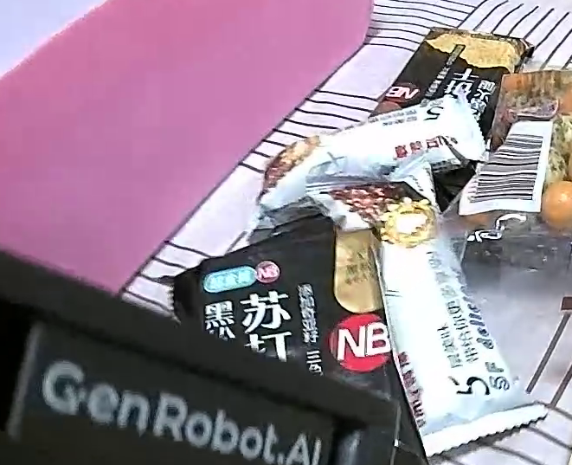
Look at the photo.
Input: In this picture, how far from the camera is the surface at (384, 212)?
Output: Approx. 213mm.
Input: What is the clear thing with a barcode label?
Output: It is a clear plastic package with food inside.
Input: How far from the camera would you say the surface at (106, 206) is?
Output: Approx. 250mm.
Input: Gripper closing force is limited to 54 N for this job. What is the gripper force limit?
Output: 54 N
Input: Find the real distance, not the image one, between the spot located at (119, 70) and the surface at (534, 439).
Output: Approx. 194mm.
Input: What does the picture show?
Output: Several packaged snacks lie on a striped surface beside a pink area, with part of a dark gripper in the foreground.
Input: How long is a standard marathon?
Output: About 42.2 kilometres
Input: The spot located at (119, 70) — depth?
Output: Approx. 235mm.
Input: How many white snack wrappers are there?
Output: There are two white snack wrappers.
